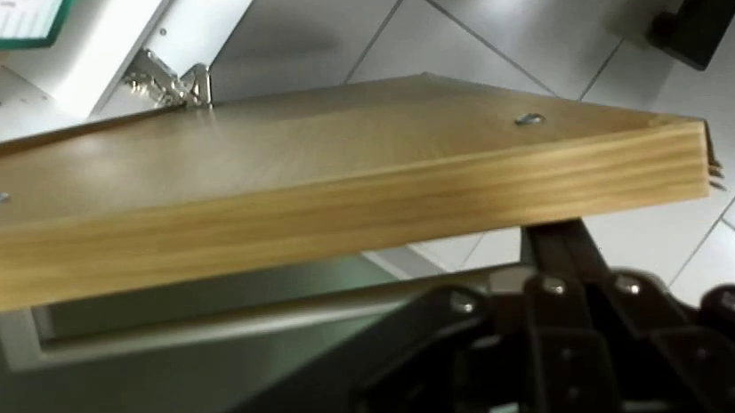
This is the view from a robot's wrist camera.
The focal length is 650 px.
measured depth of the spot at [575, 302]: 119 millimetres
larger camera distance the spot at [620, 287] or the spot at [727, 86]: the spot at [727, 86]
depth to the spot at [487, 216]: 152 millimetres
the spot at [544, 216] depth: 152 millimetres
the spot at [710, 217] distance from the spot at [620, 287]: 1007 millimetres
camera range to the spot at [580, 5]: 930 millimetres
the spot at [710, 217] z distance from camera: 998 millimetres
